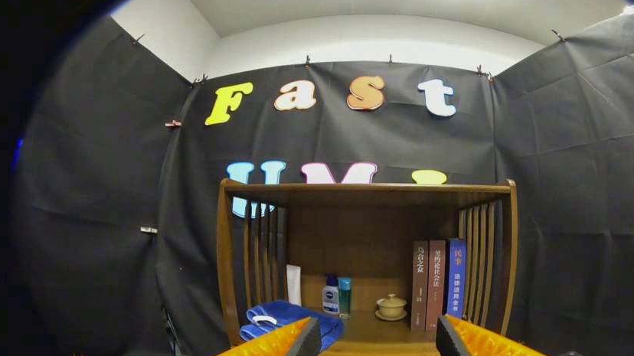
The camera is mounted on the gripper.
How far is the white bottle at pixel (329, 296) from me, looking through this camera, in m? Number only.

0.642

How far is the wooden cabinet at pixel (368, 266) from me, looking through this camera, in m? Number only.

0.683

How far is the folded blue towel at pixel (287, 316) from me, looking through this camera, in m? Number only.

0.478

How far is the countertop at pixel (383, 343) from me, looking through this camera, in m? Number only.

0.418

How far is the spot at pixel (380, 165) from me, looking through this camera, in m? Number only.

1.104

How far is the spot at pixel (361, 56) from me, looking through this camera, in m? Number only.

1.374

